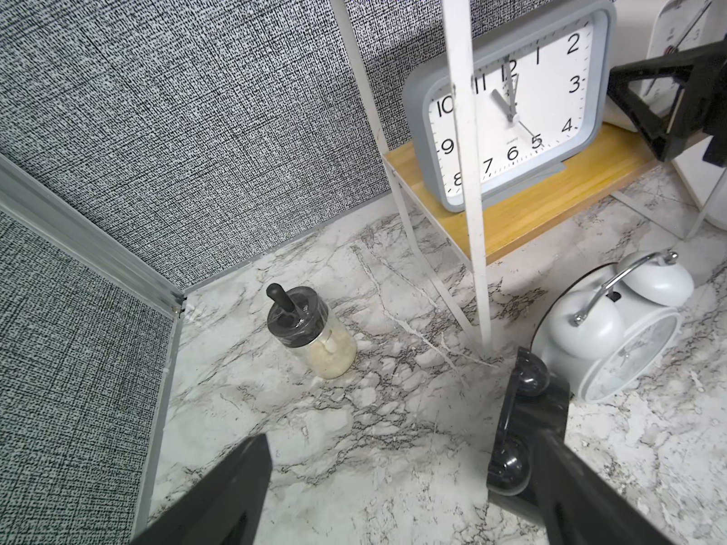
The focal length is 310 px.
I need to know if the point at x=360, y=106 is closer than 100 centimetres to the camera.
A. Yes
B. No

A

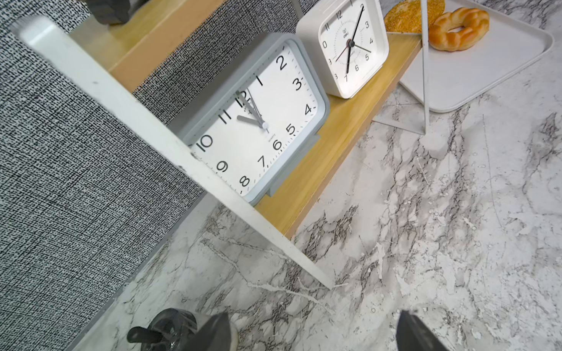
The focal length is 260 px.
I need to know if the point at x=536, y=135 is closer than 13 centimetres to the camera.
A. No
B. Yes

A

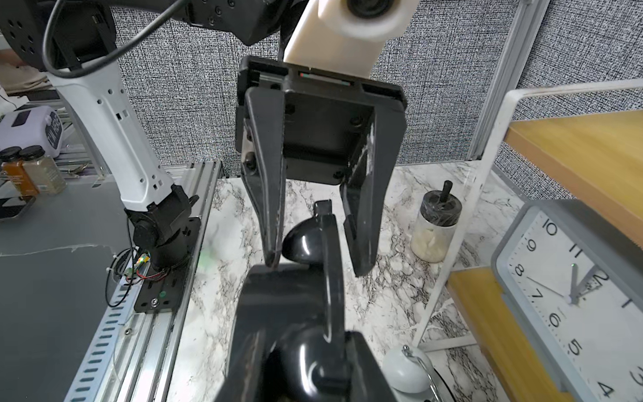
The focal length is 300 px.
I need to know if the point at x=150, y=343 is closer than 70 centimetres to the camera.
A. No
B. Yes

B

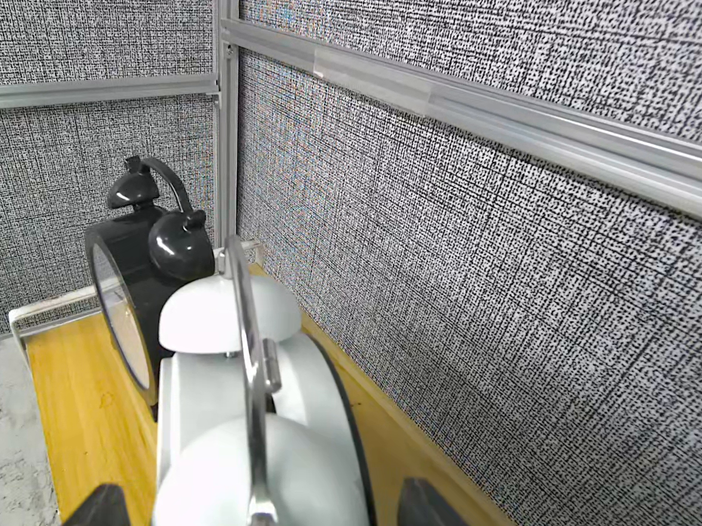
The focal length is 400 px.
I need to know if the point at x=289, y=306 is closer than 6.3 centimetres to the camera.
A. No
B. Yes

A

